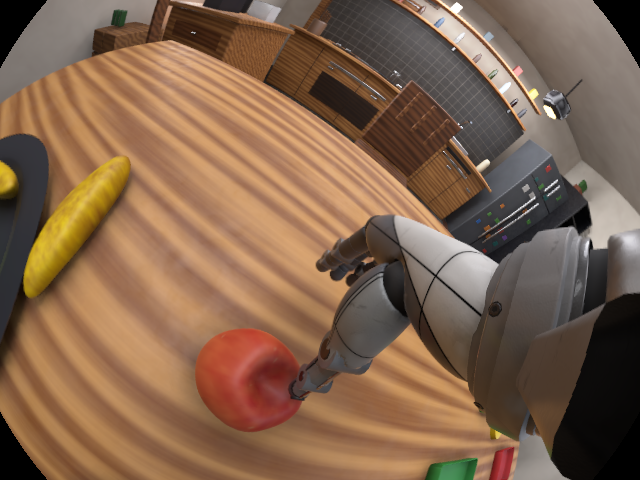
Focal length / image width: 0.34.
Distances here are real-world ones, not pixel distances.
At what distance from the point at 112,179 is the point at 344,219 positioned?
0.369 metres

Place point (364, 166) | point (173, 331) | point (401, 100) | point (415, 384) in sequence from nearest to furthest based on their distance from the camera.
point (173, 331), point (415, 384), point (364, 166), point (401, 100)

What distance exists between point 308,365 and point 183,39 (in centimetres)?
239.6

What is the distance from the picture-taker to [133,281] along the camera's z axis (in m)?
0.169

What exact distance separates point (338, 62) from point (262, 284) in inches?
110.77

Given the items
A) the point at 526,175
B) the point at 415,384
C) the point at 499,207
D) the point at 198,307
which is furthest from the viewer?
the point at 499,207

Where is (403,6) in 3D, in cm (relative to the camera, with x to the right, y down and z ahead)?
(105.3, -294.5, 146.4)

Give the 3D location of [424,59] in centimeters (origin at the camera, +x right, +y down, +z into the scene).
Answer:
(139.0, -240.0, 197.1)

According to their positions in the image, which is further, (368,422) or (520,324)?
(368,422)

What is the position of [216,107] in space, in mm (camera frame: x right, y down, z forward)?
(-225, -288, 378)

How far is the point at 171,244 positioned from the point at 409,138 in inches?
61.69

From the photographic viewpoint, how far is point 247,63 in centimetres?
148.3

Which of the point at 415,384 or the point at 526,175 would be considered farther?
the point at 526,175

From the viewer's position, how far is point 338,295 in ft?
0.998

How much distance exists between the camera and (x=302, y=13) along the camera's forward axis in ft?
7.286

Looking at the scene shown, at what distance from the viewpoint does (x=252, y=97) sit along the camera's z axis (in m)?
0.472

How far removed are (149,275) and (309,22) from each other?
4075 millimetres

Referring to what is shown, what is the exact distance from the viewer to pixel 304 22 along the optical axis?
2342 millimetres

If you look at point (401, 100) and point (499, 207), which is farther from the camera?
point (499, 207)

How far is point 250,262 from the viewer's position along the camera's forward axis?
0.850ft

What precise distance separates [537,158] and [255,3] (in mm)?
3703

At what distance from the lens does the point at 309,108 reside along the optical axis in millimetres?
2552

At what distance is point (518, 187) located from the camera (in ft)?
6.515
